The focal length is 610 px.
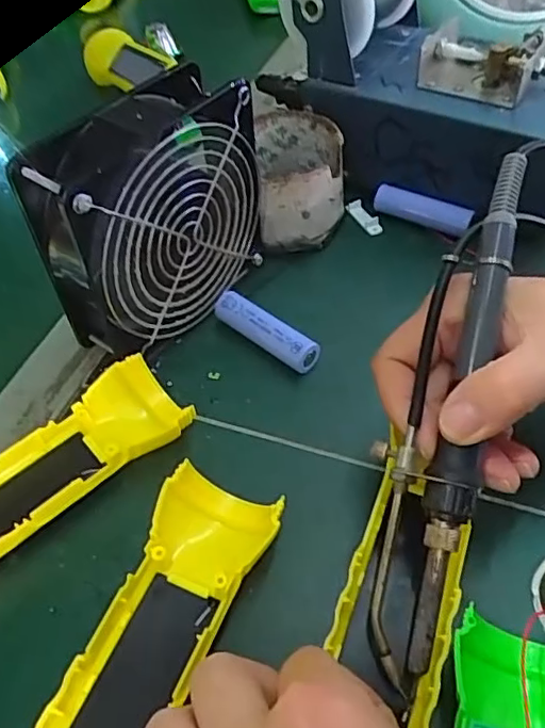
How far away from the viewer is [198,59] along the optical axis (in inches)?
31.05

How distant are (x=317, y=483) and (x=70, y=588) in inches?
4.64

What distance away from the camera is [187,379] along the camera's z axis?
13.07 inches

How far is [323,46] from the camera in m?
0.377

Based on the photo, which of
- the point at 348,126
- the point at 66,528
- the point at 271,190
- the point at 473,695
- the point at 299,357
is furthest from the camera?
the point at 348,126

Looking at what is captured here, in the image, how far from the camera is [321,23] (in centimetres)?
36.7

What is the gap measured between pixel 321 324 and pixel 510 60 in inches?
7.70

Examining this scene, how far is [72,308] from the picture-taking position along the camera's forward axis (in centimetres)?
32.6

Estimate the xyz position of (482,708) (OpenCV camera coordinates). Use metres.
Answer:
(0.077, 0.125, 0.219)

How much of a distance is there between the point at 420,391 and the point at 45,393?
203mm

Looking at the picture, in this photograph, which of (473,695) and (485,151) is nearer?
(473,695)

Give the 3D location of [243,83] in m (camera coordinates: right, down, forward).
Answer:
(-0.014, -0.133, 0.294)

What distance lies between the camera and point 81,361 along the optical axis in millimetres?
341

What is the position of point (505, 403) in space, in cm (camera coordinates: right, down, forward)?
(8.2, 1.4, 21.3)

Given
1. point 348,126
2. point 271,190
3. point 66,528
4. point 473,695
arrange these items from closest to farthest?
point 473,695 < point 66,528 < point 271,190 < point 348,126

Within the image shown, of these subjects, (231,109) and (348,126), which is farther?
(348,126)

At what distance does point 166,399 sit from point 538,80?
287 mm

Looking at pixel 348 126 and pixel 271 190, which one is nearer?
pixel 271 190

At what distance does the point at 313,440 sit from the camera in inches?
12.01

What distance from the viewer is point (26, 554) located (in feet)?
0.894

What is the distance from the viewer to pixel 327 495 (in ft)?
0.929

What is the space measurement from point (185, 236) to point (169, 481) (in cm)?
12.3

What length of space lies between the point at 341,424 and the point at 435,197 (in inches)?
6.84
